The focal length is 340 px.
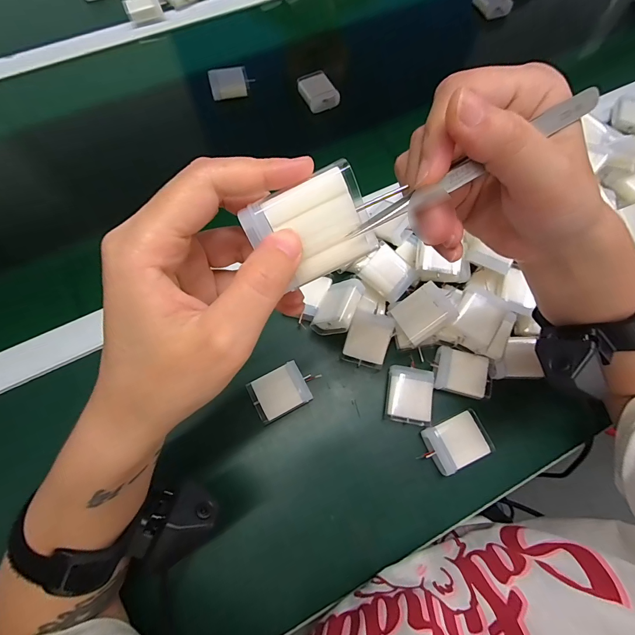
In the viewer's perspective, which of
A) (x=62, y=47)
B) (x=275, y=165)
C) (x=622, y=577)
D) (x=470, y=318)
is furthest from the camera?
(x=62, y=47)

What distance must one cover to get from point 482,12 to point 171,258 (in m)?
0.685

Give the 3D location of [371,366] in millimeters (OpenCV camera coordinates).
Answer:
(53, 48, 338)

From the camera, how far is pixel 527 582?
220 mm

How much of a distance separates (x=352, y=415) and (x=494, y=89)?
272 millimetres

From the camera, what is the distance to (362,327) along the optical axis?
0.327 metres

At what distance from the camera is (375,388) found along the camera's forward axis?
13.39 inches

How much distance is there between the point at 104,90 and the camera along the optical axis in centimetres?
110.4

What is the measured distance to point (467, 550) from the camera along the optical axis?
26.9 centimetres

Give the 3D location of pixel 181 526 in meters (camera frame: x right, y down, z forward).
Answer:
(-0.083, 0.127, 0.209)

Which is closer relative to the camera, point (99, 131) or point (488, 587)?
point (488, 587)

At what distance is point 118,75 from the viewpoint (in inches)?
42.78

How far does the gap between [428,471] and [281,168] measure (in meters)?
0.294

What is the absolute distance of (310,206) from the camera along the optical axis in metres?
0.143

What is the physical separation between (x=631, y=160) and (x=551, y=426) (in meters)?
0.278

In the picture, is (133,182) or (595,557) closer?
(595,557)

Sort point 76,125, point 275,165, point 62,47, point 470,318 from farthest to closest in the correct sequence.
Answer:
point 76,125, point 62,47, point 470,318, point 275,165

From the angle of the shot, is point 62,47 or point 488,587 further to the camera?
point 62,47

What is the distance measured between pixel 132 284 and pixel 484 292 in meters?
0.290

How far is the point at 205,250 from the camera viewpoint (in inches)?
6.53

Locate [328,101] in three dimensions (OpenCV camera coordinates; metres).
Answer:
(0.015, -0.292, 0.465)

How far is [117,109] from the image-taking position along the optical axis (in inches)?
45.23

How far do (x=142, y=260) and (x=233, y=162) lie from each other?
0.160 feet
